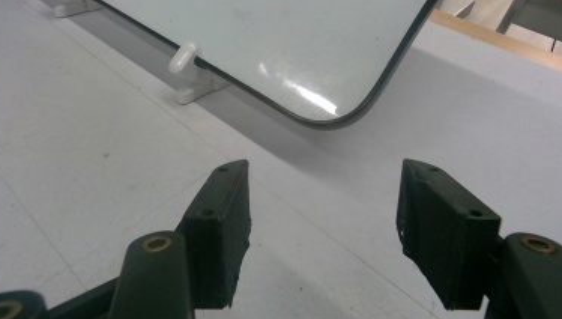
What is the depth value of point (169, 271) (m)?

0.060

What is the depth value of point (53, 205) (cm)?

16.7

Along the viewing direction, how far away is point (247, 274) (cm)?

14.8

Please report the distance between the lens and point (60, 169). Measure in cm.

18.3

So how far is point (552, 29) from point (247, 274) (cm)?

183.9

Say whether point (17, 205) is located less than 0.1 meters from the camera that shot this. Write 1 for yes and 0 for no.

0

